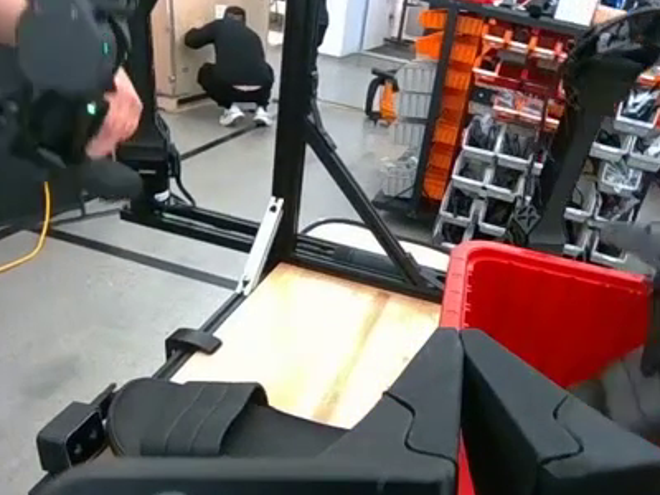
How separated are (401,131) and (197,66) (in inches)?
62.71

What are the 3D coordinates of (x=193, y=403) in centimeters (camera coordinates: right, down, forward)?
(-12.3, 14.4, 51.0)

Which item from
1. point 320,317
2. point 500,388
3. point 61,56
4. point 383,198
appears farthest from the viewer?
point 383,198

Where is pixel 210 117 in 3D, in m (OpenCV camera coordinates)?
(-0.813, -0.900, 3.880)

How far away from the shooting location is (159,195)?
891 mm

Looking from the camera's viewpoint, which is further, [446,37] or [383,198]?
[383,198]

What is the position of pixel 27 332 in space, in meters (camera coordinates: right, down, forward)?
(-0.950, 0.272, 1.829)

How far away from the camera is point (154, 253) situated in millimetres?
2345

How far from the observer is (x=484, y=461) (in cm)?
8.0

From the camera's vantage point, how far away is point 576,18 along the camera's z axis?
1957 millimetres

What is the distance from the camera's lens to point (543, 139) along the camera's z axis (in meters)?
2.206

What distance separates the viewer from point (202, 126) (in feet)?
12.190

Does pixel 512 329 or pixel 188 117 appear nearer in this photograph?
pixel 512 329

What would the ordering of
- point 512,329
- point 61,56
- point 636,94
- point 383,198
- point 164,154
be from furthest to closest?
point 383,198, point 636,94, point 164,154, point 512,329, point 61,56

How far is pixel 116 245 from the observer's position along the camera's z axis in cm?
236.8

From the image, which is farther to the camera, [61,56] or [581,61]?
[581,61]

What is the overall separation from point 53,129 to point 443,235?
2.236 metres

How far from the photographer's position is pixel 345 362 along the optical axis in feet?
2.157

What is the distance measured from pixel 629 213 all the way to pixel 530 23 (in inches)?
35.15

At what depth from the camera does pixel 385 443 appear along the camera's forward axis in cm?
6.0

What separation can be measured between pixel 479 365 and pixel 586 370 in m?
0.537

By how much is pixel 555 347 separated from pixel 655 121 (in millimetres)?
1839
